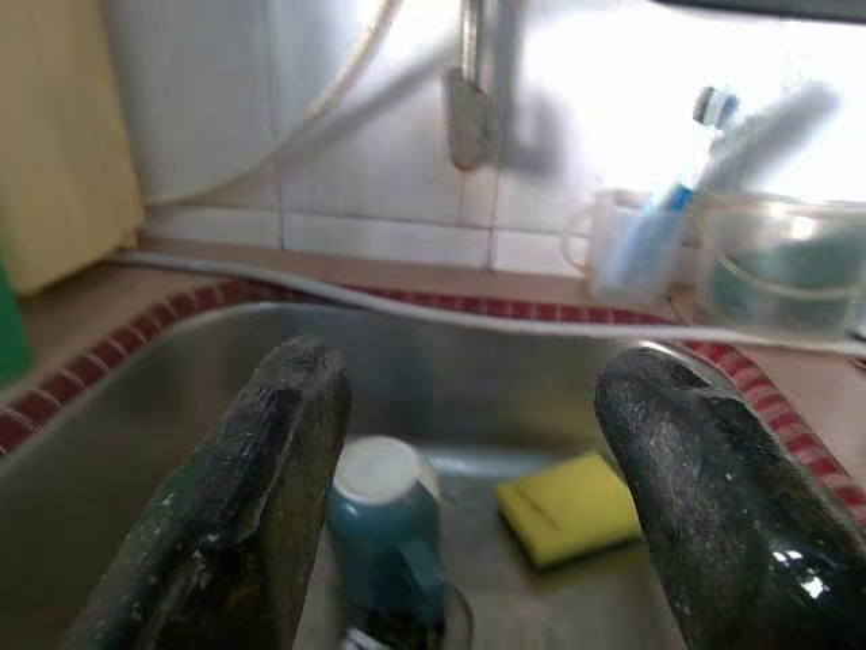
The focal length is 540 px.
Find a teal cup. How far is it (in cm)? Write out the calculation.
Position in the image: (386, 522)
Edge pixels: (379, 436), (390, 615)
Size in the image = sqrt((390 - 379)**2 + (615 - 436)**2) = 179 px
Real size ~ 11.3 cm
Depth = focal length * real size / size in the image = 540 * 11.3 / 179 = 34.1 cm
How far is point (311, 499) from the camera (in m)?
0.079
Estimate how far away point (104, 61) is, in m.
0.414
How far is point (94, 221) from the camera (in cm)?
40.3
